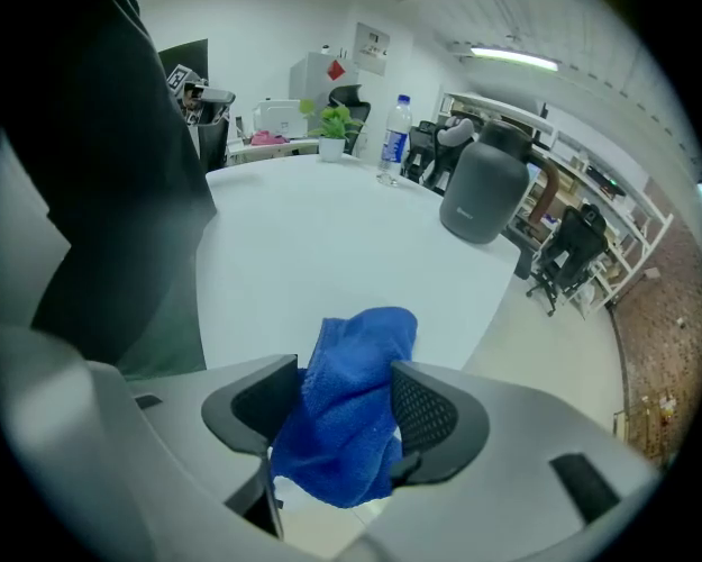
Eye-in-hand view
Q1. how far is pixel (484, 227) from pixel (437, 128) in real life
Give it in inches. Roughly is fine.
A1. ~60 inches

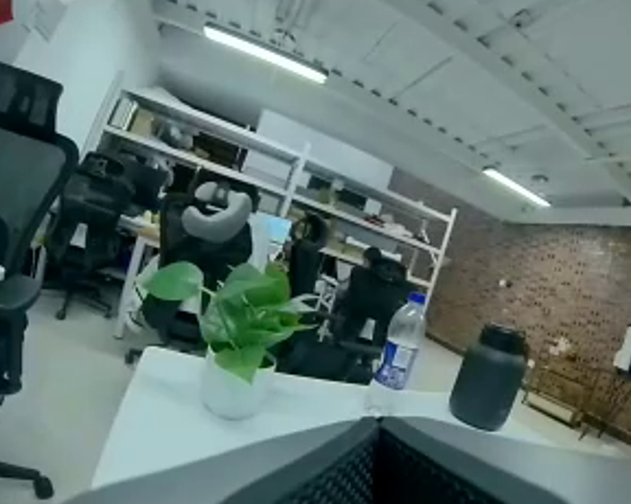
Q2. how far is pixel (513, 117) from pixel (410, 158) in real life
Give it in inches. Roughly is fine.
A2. ~59 inches

